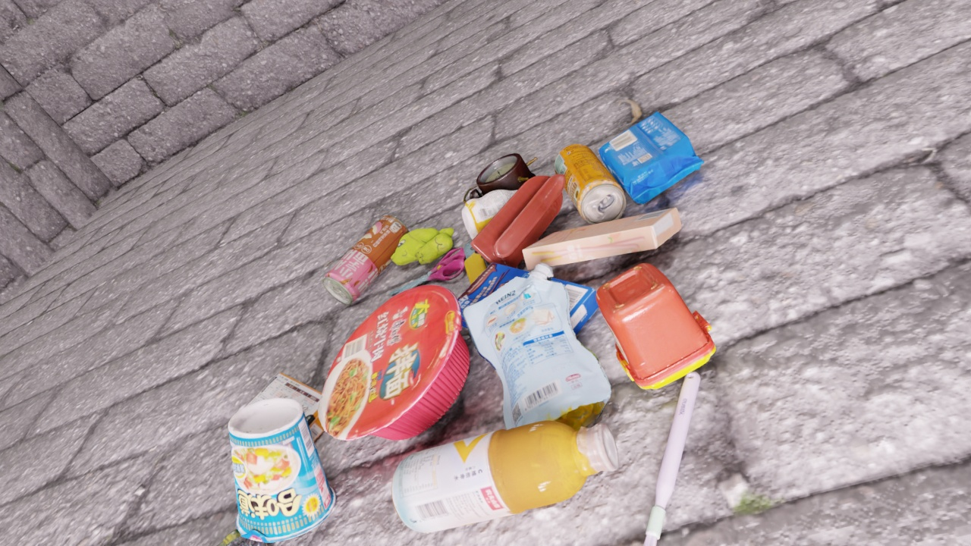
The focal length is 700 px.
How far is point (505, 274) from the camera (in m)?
0.747
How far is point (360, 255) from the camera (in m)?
1.021
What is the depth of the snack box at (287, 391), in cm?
85.9
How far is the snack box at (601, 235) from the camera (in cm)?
76.9
